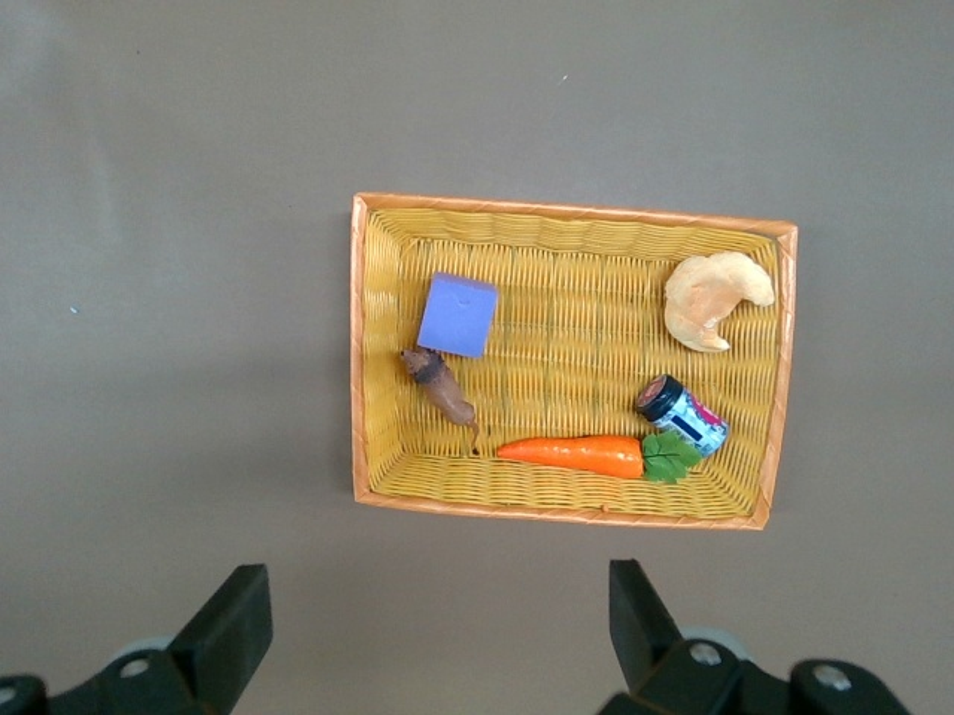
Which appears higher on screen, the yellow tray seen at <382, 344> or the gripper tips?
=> In the photo, the yellow tray seen at <382, 344> appears higher than the gripper tips.
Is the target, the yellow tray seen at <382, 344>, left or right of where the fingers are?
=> Left for the yellow tray seen at <382, 344>.
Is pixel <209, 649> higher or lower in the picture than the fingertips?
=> Pixel <209, 649> is lower in the picture.
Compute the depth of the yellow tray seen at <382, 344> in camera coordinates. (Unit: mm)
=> I'd estimate 541 millimetres.
